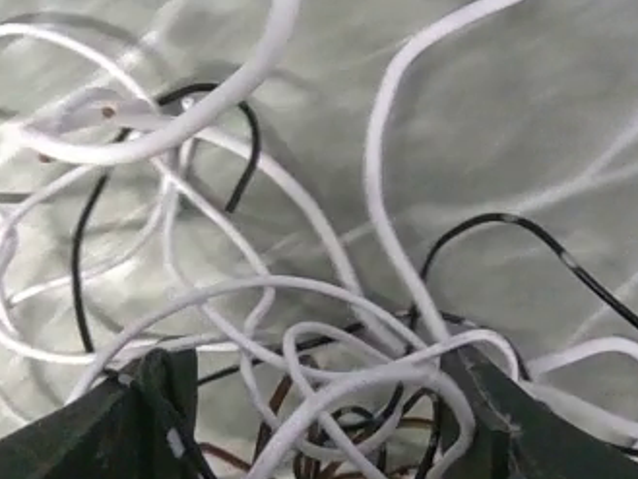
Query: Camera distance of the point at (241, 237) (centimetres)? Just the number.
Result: 16.1
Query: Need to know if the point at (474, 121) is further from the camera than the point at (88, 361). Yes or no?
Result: No.
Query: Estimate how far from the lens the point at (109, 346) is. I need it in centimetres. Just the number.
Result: 17.1
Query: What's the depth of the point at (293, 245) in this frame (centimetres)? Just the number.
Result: 16.0
